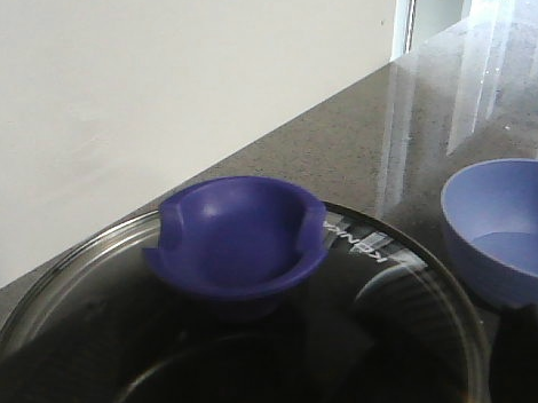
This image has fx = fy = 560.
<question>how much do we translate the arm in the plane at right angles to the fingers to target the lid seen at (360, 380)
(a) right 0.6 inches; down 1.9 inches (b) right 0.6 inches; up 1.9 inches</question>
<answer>a</answer>
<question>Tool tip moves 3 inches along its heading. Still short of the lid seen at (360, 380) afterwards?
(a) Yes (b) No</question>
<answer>b</answer>
